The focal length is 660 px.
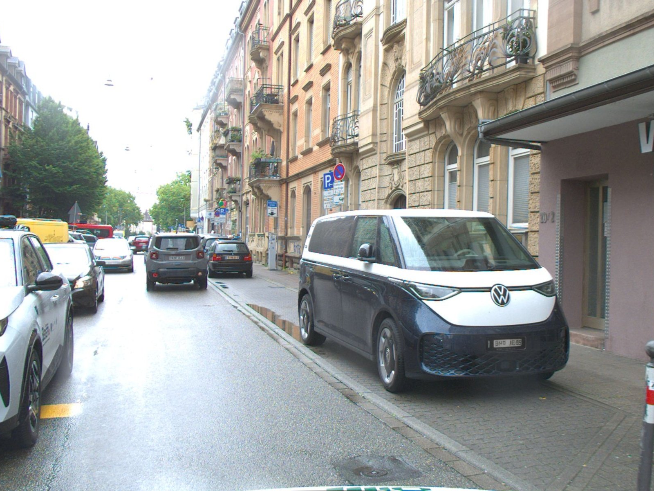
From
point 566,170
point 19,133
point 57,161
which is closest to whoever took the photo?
point 566,170

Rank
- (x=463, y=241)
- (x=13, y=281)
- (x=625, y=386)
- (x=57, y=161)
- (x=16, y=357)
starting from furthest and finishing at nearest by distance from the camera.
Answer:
(x=57, y=161) > (x=463, y=241) > (x=625, y=386) > (x=13, y=281) > (x=16, y=357)

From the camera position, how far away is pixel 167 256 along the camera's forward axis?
19.1 metres

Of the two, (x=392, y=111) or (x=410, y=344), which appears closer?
(x=410, y=344)

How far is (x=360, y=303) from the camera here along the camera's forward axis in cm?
769

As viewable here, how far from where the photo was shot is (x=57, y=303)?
6.71m

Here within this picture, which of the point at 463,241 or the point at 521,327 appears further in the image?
the point at 463,241

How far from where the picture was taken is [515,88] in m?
11.7

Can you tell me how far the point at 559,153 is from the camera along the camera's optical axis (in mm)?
10171

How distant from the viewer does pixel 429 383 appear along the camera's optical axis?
697cm

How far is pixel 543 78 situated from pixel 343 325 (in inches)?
220

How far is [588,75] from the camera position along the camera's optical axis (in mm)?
9744

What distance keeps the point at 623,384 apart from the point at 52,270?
6.37 meters

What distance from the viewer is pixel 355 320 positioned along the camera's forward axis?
309 inches

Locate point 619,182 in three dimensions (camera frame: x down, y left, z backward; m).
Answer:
(-0.82, -3.98, -8.90)

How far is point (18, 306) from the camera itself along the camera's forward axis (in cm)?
504

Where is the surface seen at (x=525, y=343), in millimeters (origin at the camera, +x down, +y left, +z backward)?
(918, -1950, -6424)

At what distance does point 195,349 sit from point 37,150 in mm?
60139

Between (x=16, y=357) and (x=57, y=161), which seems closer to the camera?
(x=16, y=357)

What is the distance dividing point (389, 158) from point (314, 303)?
913 cm

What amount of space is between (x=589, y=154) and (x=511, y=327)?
13.9 ft

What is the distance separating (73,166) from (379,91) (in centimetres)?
4822

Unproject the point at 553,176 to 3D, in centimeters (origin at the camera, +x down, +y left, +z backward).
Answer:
(-105, -359, -1038)
